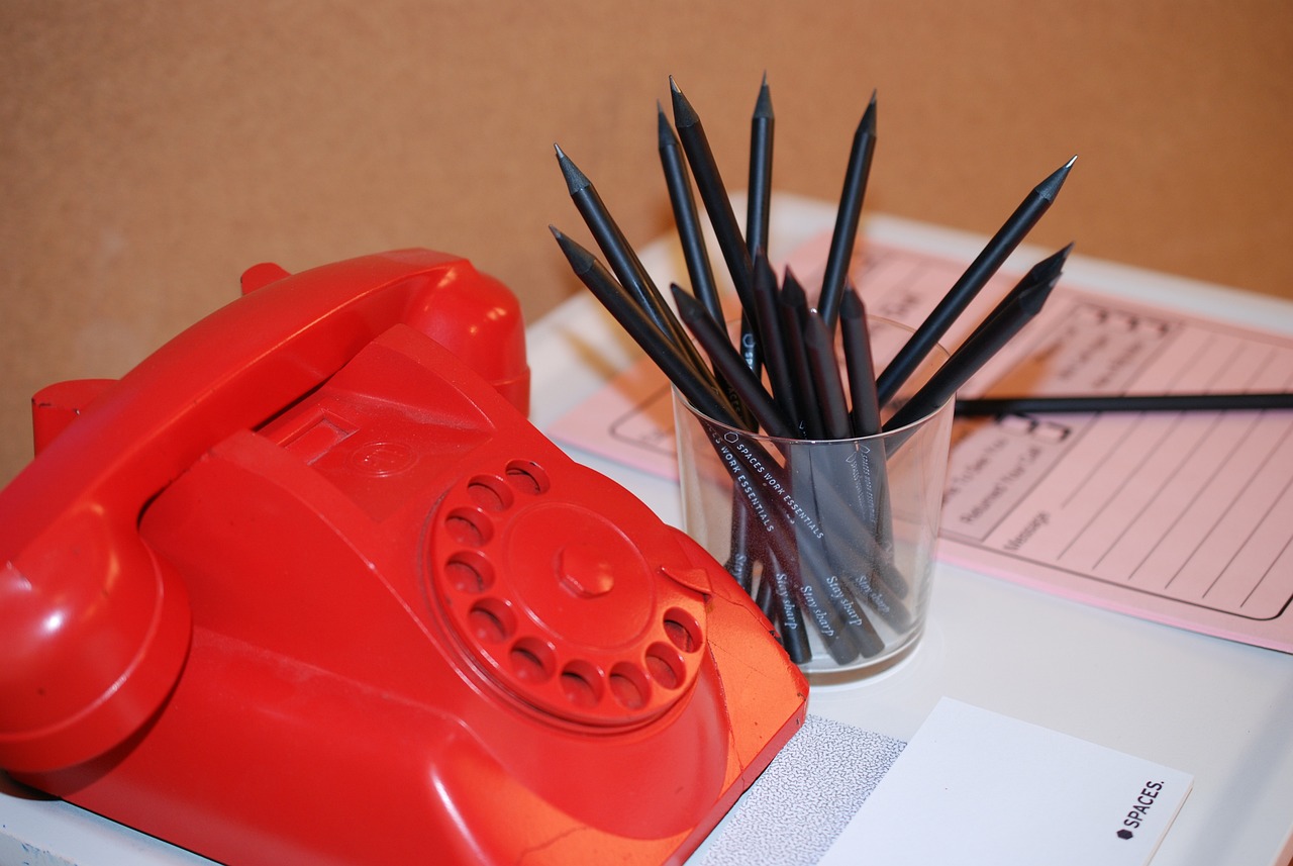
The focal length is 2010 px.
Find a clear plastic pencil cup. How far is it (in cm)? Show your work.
Pixel: (824, 526)
Opposite edges: (677, 392), (896, 661)
Size in the image = sqrt((896 - 677)^2 + (661 - 392)^2) = 347 px
Real size ≈ 10.1 cm
Distance from the camera = focal length * real size / size in the image = 2010 * 10.1 / 347 = 58.5 cm
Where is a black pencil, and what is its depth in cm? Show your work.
Pixel: (718, 211)
Opposite edges: (671, 77), (760, 366)
Size in the image = sqrt((760 - 671)^2 + (366 - 77)^2) = 302 px
Real size ≈ 8.7 cm
Distance from the camera = focal length * real size / size in the image = 2010 * 8.7 / 302 = 57.9 cm
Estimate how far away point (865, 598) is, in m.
0.591
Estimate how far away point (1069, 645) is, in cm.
62.1
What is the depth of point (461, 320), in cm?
61.6
